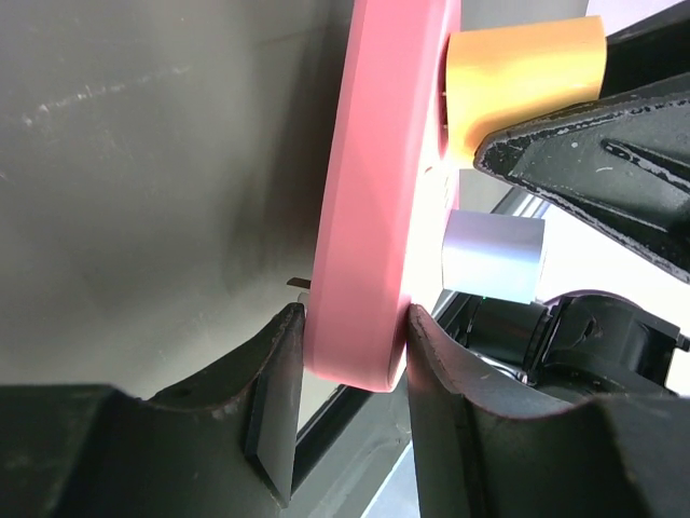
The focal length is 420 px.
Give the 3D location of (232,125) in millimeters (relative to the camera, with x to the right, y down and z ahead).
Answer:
(-37, -41, 130)

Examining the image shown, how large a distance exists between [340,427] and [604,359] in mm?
196

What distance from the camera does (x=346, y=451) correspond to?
277 mm

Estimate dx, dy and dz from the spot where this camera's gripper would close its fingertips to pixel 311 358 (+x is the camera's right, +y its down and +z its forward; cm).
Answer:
(-1.4, 1.3, -1.2)

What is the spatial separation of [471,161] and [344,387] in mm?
181

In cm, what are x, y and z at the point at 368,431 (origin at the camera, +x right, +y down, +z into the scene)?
(1.2, 12.0, 29.4)

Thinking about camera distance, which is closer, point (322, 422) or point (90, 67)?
point (90, 67)

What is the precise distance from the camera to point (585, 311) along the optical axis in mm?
326

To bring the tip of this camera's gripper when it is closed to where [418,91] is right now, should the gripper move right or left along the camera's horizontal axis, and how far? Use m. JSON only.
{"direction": "right", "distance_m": 0.019}

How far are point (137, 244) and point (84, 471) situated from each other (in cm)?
9.4

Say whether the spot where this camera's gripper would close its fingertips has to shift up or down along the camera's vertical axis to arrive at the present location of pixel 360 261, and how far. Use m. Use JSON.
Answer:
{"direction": "up", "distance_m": 0.019}

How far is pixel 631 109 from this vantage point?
11.1 centimetres

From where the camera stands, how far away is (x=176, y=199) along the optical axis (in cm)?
12.3

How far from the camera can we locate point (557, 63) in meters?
0.116

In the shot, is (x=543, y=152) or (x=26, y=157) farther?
(x=543, y=152)

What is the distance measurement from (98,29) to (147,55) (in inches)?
0.46

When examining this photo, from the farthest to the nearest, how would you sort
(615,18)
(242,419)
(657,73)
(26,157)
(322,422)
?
(615,18), (322,422), (657,73), (26,157), (242,419)

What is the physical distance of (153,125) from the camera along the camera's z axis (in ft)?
0.362

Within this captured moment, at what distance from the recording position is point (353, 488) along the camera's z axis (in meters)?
0.303

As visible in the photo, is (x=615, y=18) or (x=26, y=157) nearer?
(x=26, y=157)

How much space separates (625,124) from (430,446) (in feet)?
0.326

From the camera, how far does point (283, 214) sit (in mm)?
162

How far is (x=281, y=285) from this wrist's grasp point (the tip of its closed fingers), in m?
0.040

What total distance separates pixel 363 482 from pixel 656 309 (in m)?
0.516

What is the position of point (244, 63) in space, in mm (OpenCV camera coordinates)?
(-32, -59, 126)

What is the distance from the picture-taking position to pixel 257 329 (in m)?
0.172

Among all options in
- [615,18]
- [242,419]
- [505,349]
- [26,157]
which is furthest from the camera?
[615,18]
